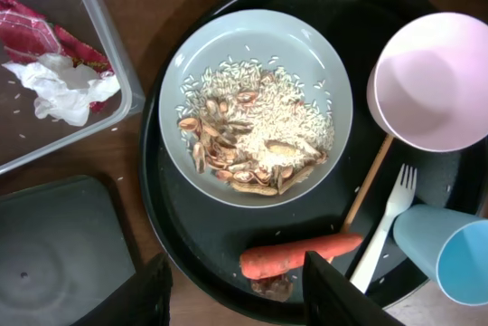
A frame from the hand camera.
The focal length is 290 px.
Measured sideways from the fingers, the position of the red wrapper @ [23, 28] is 20 cm to the left.
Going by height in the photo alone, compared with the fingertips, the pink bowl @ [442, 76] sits higher.
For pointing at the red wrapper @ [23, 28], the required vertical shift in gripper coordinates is up.
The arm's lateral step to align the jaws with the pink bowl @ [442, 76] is 21 cm to the right.
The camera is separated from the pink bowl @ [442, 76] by 29 cm.
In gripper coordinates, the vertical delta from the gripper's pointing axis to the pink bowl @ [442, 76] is 2 cm up.
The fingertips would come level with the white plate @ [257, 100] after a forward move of 21 cm.
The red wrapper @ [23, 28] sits 26 cm from the camera.
